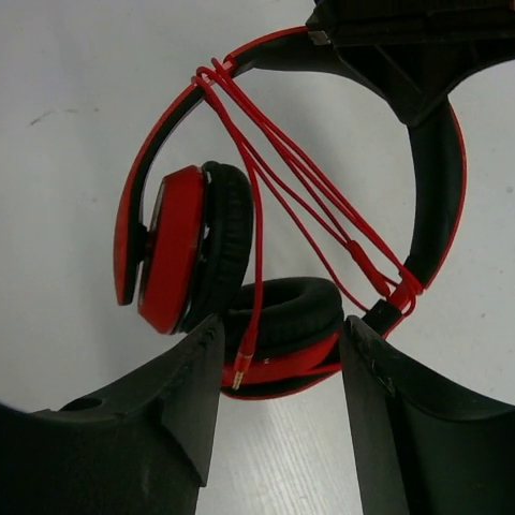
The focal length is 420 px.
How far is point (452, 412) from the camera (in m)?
0.066
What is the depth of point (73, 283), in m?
0.342
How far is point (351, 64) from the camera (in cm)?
20.0
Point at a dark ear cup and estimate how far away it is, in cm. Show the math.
Position in the image: (225, 247)
Endpoints: (202, 247), (249, 254)
Span in the image = √((249 − 202)² + (254 − 247)²) = 48 px
Real span ≈ 2.1 cm
Distance from the camera = focal length × real span / span in the image = 420 × 2.1 / 48 = 18.4 cm
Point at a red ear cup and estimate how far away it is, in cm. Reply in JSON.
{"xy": [176, 227], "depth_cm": 18.9}
